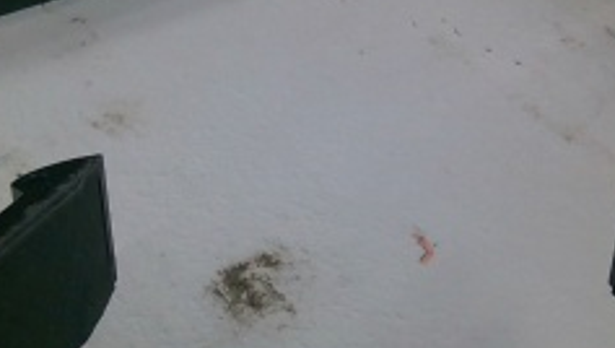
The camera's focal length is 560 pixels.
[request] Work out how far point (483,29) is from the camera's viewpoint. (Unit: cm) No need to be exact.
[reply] 27
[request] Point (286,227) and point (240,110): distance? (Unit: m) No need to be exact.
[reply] 0.05
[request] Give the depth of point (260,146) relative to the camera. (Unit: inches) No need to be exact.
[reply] 8
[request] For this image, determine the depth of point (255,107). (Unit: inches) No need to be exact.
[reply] 8
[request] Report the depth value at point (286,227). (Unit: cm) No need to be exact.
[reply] 17
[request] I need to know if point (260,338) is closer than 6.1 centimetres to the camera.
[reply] No.
